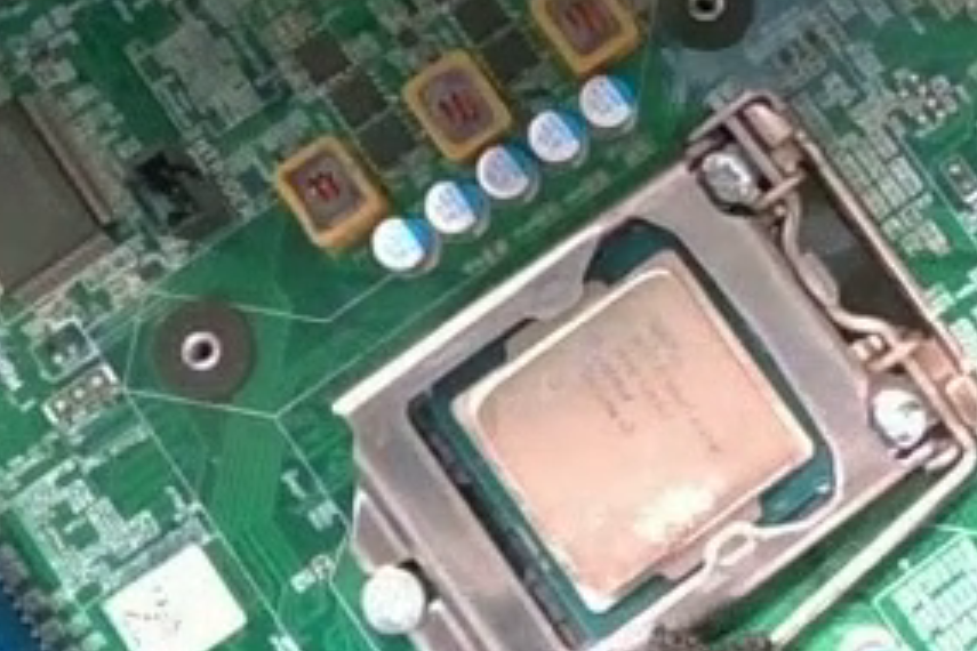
Would turning the camera right swing it toward or away from the green motherboard near x=947, y=11?
=> toward
Suppose the green motherboard near x=947, y=11 gets flicked horizontally so it crosses the whole picture before leaving. Does it go left or right?
=> left
